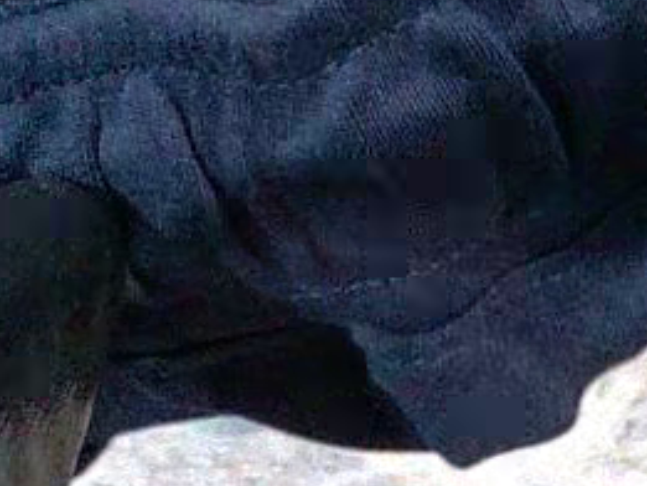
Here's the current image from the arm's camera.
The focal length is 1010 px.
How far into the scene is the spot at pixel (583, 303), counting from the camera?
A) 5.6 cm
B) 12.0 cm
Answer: B)
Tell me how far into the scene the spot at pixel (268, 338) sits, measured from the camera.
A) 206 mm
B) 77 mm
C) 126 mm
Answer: C)
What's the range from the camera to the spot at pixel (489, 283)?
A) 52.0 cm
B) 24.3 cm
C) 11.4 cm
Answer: C)
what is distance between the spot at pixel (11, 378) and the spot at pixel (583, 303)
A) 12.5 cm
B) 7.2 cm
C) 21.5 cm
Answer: B)
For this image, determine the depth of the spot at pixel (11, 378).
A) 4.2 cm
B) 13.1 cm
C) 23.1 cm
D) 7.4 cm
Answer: D)
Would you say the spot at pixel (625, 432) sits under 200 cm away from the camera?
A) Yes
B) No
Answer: A)
